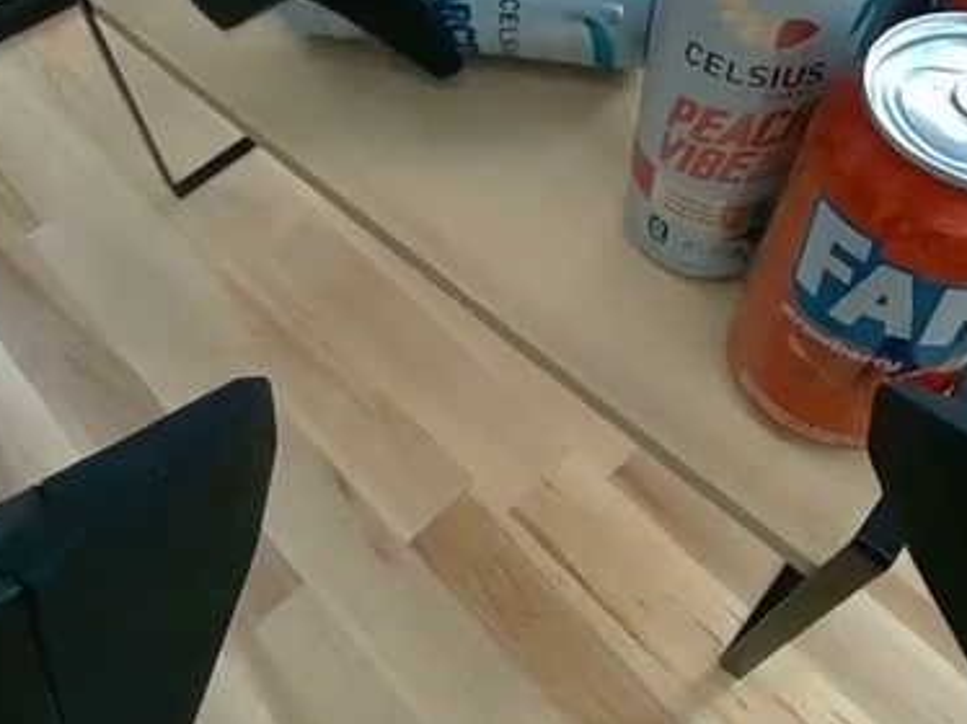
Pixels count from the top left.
end effector tip to the can located at 945,200 distance ... 0.10 metres
